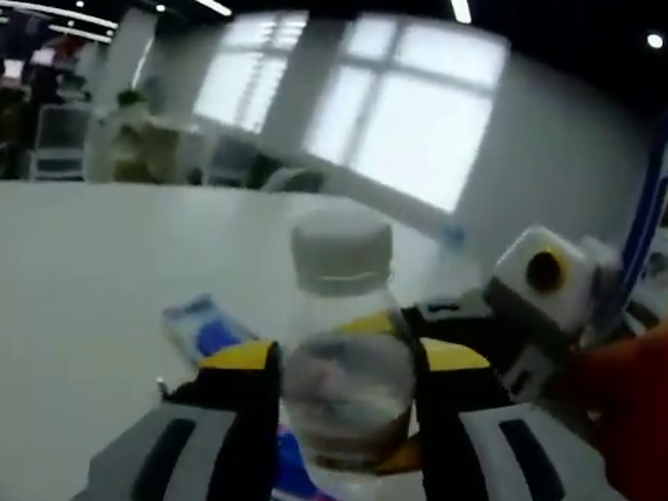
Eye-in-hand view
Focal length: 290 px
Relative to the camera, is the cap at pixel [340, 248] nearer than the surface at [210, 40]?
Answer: Yep
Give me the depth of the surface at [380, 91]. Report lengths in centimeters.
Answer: 250.1 cm
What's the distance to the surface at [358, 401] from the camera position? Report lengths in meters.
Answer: 0.088 m
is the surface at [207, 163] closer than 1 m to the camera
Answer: Nope
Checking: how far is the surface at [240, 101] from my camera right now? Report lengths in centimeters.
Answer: 338.4 cm
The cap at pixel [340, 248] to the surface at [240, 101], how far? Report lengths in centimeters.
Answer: 404.4 cm
